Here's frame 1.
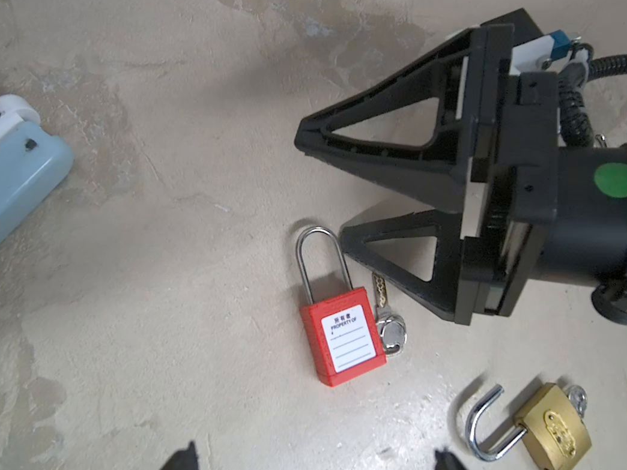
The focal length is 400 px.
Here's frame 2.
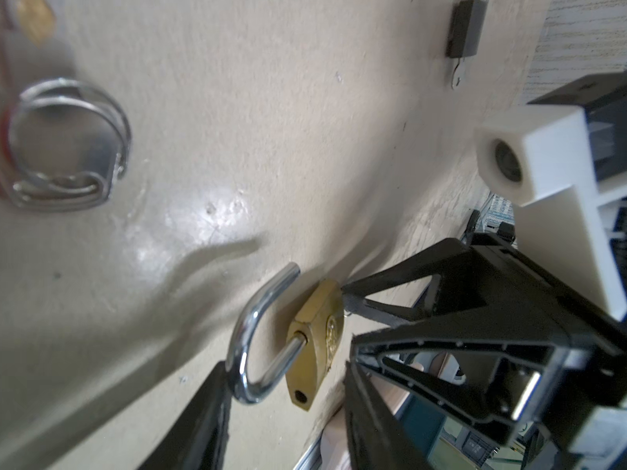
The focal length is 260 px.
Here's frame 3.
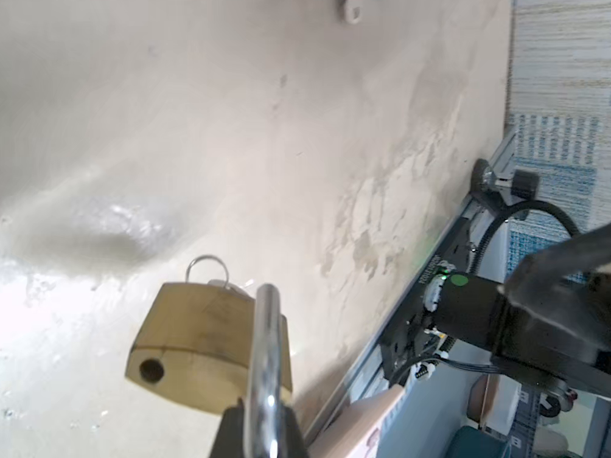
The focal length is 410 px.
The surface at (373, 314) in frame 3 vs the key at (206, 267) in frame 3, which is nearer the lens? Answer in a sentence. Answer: Of the surface at (373, 314) in frame 3 and the key at (206, 267) in frame 3, the camera is closer to the key at (206, 267) in frame 3.
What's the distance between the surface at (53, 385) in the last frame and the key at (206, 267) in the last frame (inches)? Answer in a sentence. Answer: The distance separating the surface at (53, 385) in the last frame and the key at (206, 267) in the last frame is roughly 2.9 in.
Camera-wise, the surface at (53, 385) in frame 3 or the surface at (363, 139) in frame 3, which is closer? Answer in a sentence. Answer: Weighing the surface at (53, 385) in frame 3 against the surface at (363, 139) in frame 3 for camera distance, the nearer is the surface at (53, 385) in frame 3.
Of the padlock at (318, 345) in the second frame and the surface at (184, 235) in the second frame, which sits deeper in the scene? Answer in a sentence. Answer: Of the padlock at (318, 345) in the second frame and the surface at (184, 235) in the second frame, the more distant from the viewpoint is the padlock at (318, 345) in the second frame.
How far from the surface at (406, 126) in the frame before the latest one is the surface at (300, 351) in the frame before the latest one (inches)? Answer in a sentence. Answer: The segment joining the surface at (300, 351) in the frame before the latest one and the surface at (406, 126) in the frame before the latest one has a length of 5.5 in.
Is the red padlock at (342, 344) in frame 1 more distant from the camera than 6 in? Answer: Yep
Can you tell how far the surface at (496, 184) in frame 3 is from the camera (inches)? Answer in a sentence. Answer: From where the picture was taken, the surface at (496, 184) in frame 3 is about 20.7 in away.
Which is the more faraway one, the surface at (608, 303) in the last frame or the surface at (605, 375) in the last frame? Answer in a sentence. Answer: Between the surface at (608, 303) in the last frame and the surface at (605, 375) in the last frame, the object deeper in the scene is the surface at (605, 375) in the last frame.
